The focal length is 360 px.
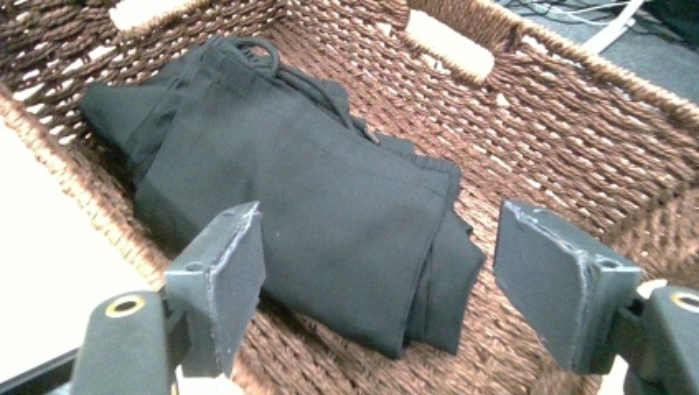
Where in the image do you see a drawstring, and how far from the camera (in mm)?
(325, 96), 258 mm

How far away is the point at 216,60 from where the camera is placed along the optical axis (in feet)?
0.782

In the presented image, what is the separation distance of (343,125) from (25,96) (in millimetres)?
213

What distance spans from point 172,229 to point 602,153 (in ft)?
0.992

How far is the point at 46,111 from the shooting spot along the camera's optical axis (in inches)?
9.82

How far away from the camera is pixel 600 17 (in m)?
1.625

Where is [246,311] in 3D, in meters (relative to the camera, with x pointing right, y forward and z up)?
(-0.024, 0.083, -0.027)

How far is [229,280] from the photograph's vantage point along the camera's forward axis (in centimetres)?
7.3

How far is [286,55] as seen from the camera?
1.206 feet

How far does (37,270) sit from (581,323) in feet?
1.037

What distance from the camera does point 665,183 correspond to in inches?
9.25

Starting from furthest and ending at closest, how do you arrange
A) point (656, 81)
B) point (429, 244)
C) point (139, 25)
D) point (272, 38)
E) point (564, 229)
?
1. point (656, 81)
2. point (272, 38)
3. point (139, 25)
4. point (429, 244)
5. point (564, 229)

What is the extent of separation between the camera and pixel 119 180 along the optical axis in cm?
27.7

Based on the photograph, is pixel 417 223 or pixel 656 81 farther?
pixel 656 81

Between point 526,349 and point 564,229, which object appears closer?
point 564,229

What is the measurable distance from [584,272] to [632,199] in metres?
0.249

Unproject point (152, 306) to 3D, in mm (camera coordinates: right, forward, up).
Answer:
(-34, 62, -19)

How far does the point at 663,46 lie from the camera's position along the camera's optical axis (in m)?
1.573
